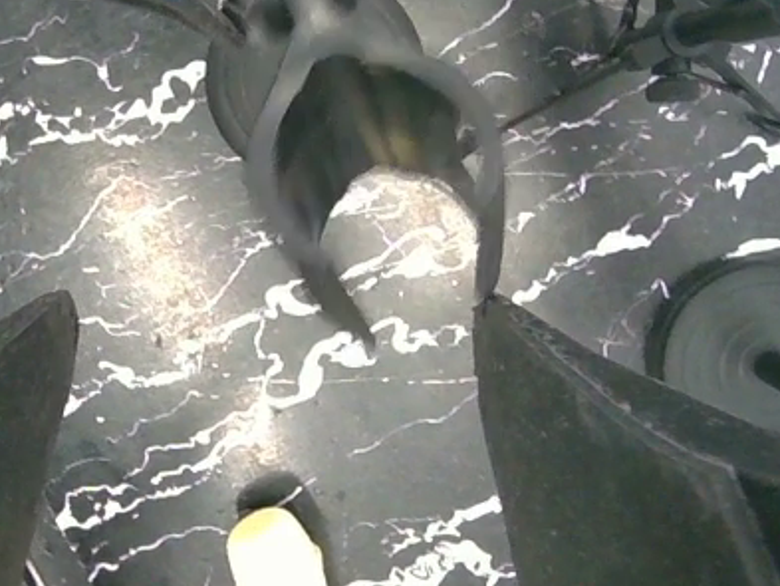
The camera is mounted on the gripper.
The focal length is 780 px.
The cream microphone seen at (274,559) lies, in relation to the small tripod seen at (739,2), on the left side of it in the image.
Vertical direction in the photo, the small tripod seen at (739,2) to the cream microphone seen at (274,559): down.
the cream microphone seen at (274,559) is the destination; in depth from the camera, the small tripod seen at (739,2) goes farther
